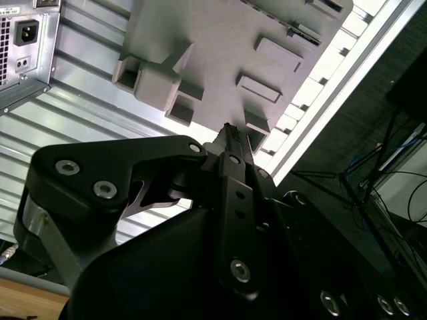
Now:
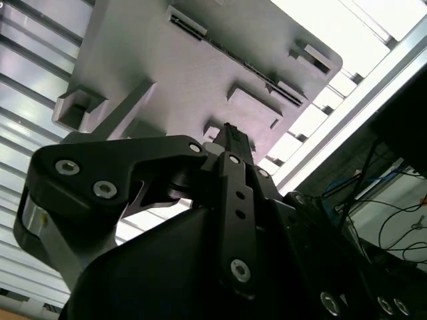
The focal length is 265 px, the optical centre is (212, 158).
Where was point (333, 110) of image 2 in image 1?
[348, 51]
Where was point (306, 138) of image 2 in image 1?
[327, 80]
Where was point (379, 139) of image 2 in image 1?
[398, 109]
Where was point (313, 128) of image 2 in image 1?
[333, 69]
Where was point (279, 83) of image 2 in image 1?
[300, 26]
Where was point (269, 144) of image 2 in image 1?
[295, 88]
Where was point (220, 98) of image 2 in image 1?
[248, 50]
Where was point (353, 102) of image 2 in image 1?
[365, 42]
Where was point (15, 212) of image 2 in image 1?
hidden
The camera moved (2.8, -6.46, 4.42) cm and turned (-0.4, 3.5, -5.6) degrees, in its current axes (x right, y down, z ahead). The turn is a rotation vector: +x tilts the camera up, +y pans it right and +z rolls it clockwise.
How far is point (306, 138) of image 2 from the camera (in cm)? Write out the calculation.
Match in image 1: (327, 80)
Lens distortion: small
Corrected for the turn = (327, 80) rotated by (0.4, -3.5, 5.6) degrees = (315, 91)
Parallax in y = 91 - 138 = -47 px
Pixels from centre = 91 - 158 = -67 px
Depth = (focal length × move down - pixels from centre × move ahead) / parallax = (265 × (-6.46) - (-67) × 4.42) / (-47) = (-1711.9 - (-296.14)) / (-47) = -1415.76 / (-47) = 30.1 cm
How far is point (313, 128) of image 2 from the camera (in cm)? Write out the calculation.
Match in image 1: (333, 69)
Lens distortion: small
Corrected for the turn = (333, 69) rotated by (0.4, -3.5, 5.6) degrees = (322, 80)
Parallax in y = 80 - 128 = -48 px
Pixels from centre = 80 - 158 = -78 px
Depth = (focal length × move down - pixels from centre × move ahead) / parallax = (265 × (-6.46) - (-78) × 4.42) / (-48) = (-1711.9 - (-344.76)) / (-48) = -1367.14 / (-48) = 28.5 cm
